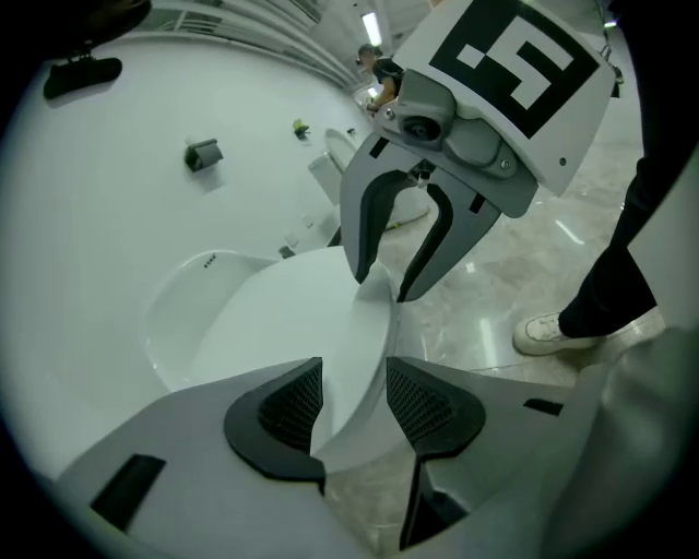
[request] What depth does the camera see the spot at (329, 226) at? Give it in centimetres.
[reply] 144.3 cm
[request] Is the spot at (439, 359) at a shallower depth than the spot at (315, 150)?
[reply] yep
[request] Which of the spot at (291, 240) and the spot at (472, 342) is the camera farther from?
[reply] the spot at (291, 240)
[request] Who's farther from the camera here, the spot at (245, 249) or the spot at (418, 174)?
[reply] the spot at (245, 249)
